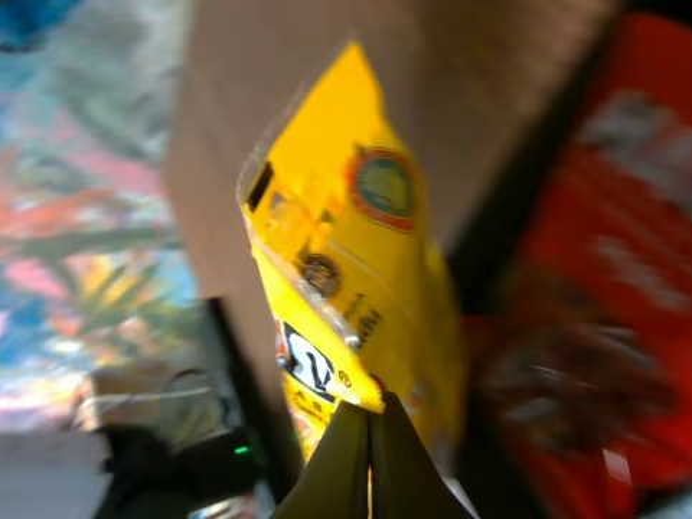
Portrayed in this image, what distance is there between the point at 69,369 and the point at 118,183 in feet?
2.743

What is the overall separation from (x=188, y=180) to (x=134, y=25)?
1.757 feet

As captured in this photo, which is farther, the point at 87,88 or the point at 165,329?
the point at 165,329

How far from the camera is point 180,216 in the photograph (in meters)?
0.723

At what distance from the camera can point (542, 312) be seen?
18.9 centimetres

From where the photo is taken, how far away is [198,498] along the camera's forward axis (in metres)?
0.445

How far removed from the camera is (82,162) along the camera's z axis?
45.61 inches

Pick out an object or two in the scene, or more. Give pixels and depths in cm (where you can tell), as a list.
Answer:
- yellow packet (355,274)
- red packet (627,245): 16.2 cm

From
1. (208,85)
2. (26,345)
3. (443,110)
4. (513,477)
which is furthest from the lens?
(26,345)

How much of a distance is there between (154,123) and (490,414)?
1.172m

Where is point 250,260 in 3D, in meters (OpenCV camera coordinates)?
(-0.105, 0.001, 0.520)

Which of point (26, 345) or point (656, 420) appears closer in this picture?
point (656, 420)

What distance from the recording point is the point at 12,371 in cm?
157.0

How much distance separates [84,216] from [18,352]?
1.943ft

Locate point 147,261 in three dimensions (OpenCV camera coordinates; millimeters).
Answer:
(-622, 6, 1491)

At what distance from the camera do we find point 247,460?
47.8cm

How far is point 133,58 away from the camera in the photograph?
1.037 meters

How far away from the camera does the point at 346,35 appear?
1.155 ft
